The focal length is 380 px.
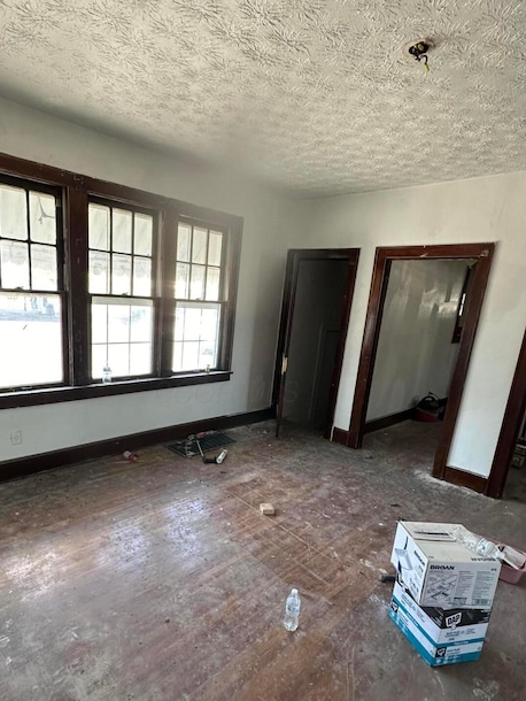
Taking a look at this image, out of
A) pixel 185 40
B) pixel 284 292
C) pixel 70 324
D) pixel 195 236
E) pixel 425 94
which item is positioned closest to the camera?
pixel 185 40

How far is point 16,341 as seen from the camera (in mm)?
2708

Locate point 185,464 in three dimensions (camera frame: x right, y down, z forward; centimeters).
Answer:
(-72, 107, 335)

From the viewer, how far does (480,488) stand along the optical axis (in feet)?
11.4

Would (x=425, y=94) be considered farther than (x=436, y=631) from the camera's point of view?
Yes

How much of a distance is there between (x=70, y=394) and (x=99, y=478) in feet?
2.39

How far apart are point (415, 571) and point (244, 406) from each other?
3082 millimetres

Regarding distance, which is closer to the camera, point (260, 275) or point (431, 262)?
point (260, 275)

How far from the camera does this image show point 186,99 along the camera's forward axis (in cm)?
243

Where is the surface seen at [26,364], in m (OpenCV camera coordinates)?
(-1.83, 0.12, 2.77)

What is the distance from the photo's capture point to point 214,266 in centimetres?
408

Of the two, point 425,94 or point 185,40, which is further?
point 425,94

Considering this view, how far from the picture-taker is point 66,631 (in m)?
1.51

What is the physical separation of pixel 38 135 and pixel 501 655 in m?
4.06

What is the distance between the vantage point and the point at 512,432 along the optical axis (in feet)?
10.9

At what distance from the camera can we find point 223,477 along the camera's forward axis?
10.5ft

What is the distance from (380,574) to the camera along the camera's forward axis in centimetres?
218

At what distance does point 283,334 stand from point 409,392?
214 cm

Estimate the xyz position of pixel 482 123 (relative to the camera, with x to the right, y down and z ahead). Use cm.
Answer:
(129, -132, 259)

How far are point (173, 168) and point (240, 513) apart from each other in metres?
2.95

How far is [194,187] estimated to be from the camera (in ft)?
12.0

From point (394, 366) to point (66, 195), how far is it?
408cm

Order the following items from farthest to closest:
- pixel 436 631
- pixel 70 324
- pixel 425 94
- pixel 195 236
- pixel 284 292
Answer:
pixel 284 292 → pixel 195 236 → pixel 70 324 → pixel 425 94 → pixel 436 631
